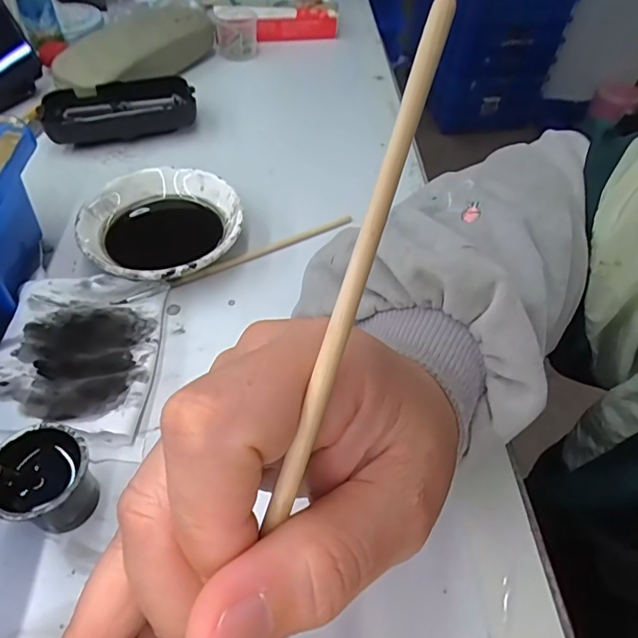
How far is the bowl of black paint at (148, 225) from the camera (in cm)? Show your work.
Edges: (74, 224), (242, 224)
True size ≈ 10.2 cm
Size in pixels = 242 - 74 = 168 px
Focal length ≈ 500 px
Depth = focal length × true size / size in pixels = 500 × 10.2 / 168 = 30.4 cm
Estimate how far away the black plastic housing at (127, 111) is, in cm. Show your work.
Edges: (39, 120), (196, 103)
True size ≈ 12.2 cm
Size in pixels = √((196 - 39)² + (120 - 103)²) = 158 px
Depth = focal length × true size / size in pixels = 500 × 12.2 / 158 = 38.6 cm
